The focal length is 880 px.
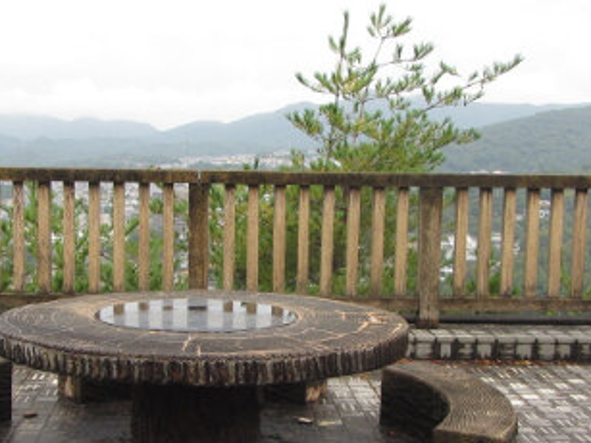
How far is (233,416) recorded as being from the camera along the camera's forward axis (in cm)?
405

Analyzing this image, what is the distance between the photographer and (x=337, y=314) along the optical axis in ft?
15.5

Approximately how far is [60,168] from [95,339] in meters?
3.60

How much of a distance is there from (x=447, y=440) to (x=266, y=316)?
1.17 metres

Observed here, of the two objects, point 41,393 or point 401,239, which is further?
point 401,239

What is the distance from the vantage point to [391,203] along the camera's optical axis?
1175 centimetres

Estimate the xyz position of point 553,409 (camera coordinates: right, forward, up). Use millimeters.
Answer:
(1637, 5623, -1197)

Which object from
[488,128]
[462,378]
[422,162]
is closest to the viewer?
[462,378]

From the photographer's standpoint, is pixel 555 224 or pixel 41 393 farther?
pixel 555 224

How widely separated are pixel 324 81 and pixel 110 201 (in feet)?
15.5

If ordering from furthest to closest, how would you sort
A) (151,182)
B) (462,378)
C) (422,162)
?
(422,162) > (151,182) > (462,378)

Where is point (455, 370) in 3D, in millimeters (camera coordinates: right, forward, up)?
(918, 5075, -863)

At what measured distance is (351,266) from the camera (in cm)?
744

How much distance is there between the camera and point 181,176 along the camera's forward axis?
7.21 meters

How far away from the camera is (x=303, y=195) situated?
267 inches

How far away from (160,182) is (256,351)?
3.83 metres

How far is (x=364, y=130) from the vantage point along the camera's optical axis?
36.2 feet

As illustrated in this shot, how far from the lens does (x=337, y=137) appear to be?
11.2m

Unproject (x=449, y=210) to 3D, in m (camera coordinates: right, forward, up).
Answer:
(1.31, 7.59, 0.08)

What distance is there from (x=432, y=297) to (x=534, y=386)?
1448mm

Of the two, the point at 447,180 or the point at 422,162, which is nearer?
the point at 447,180

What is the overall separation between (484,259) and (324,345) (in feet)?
12.6

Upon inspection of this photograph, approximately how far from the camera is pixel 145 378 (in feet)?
11.4
